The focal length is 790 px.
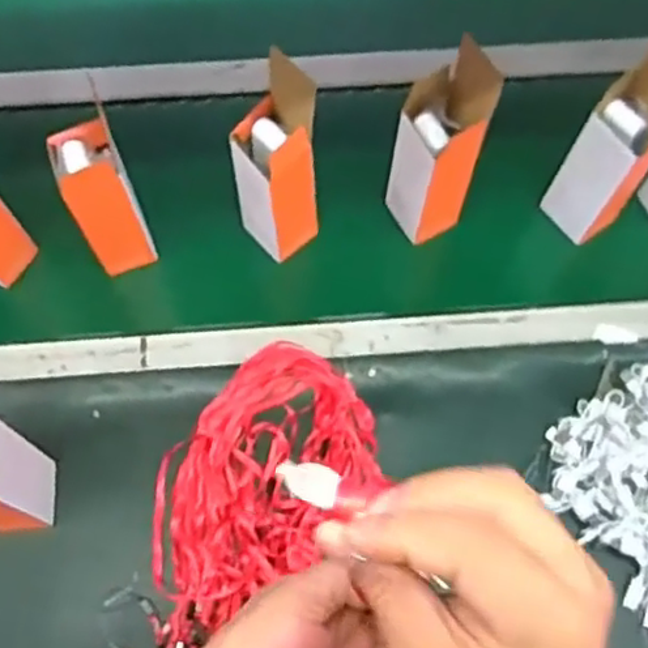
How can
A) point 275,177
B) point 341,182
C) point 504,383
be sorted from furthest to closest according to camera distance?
point 341,182, point 504,383, point 275,177

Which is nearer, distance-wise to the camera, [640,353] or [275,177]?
[275,177]

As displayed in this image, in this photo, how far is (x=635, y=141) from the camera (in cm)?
74.3

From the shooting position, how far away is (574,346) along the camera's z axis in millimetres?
831

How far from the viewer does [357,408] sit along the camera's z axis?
78.9 centimetres

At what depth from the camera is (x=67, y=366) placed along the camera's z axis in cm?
81.6

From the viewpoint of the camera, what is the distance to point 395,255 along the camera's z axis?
39.85 inches

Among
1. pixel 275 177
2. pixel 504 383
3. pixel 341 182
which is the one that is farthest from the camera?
pixel 341 182

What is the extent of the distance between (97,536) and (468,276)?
56.2 centimetres

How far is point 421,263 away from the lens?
3.356ft

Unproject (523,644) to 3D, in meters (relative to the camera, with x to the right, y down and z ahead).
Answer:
(0.064, 0.103, 0.255)

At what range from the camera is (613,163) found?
759 millimetres

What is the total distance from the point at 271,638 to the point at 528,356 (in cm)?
51.9

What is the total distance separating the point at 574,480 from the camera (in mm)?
772

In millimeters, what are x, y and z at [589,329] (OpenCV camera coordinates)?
(281, 6, 843)

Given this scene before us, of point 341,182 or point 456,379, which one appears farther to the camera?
point 341,182

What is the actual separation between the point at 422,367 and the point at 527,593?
57.0 cm

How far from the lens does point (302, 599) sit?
37.7 centimetres

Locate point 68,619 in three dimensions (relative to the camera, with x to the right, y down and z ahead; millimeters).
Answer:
(-240, 278, 741)

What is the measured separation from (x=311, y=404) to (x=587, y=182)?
1.173 feet

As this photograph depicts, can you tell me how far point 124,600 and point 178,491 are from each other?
10.9 centimetres

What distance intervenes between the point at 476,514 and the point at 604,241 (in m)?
0.794
